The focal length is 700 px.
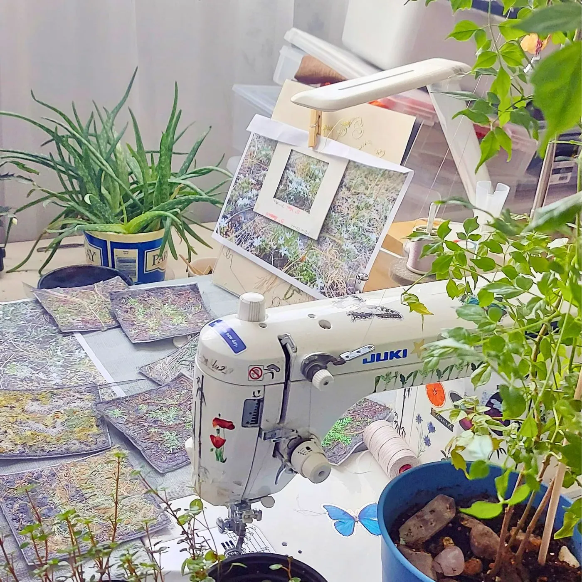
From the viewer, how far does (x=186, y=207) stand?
4.19 feet

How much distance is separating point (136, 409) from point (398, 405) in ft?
1.08

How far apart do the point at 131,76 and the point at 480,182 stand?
3.12ft

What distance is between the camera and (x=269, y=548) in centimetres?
69

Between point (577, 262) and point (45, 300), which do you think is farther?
point (45, 300)

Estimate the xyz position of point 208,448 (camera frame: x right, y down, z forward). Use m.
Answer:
(-0.07, 0.14, 0.60)

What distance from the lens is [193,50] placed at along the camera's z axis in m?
1.62

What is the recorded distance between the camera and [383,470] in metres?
0.80

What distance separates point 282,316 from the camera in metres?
0.61

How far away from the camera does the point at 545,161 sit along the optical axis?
562 millimetres

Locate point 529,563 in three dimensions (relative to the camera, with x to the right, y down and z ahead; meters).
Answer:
(0.18, 0.21, 0.53)

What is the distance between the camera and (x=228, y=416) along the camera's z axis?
0.58 m

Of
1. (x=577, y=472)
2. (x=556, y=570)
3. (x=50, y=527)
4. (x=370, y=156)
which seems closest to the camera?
(x=577, y=472)

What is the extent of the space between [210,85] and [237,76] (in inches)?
2.9

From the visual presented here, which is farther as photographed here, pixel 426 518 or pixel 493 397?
pixel 493 397

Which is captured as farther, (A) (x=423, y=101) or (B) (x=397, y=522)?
(A) (x=423, y=101)

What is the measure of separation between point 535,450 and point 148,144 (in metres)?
1.41

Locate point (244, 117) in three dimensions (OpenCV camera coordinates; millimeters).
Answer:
(-111, -410, 1647)

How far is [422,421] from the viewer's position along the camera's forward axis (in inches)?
30.6

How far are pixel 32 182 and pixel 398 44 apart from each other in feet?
2.30

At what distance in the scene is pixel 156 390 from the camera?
0.92 metres

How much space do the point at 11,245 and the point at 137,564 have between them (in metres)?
1.05

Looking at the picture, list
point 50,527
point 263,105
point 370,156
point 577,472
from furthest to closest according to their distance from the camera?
point 263,105 → point 370,156 → point 50,527 → point 577,472
